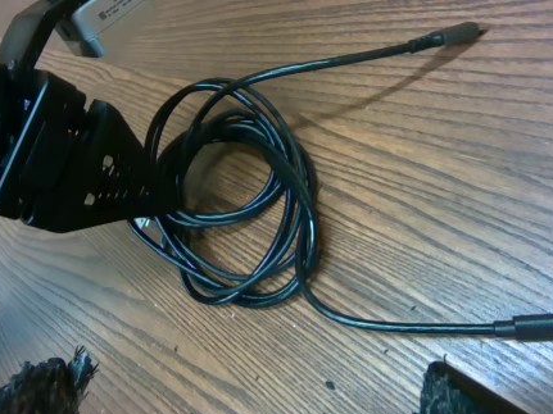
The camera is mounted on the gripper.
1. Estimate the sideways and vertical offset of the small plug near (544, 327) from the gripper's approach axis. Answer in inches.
You'd move 4.5 in right and 1.3 in down.
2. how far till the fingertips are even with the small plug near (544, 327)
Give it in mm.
62 mm from the fingertips.
